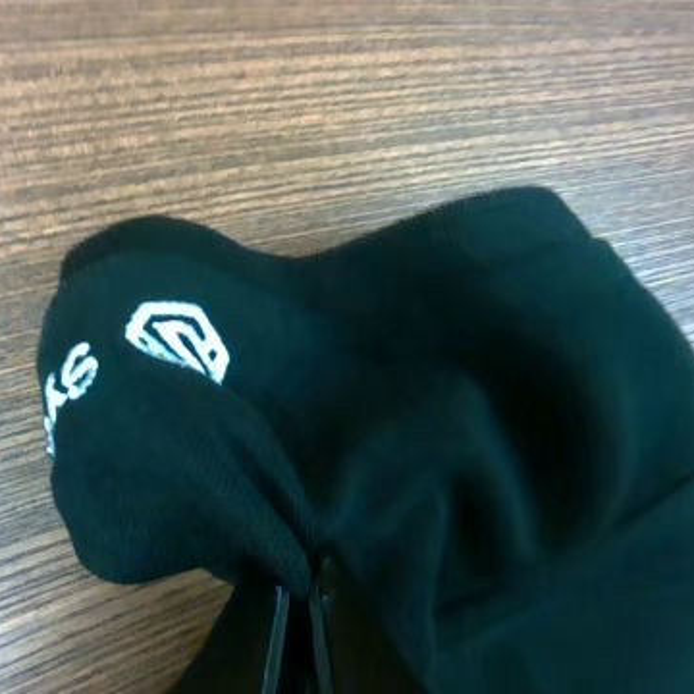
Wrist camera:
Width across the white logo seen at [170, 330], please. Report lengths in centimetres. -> 1.3
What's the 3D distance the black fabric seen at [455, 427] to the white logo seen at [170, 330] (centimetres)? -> 6.8
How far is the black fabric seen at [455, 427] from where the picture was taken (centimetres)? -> 14.5
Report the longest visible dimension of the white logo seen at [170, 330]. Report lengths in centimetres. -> 2.1
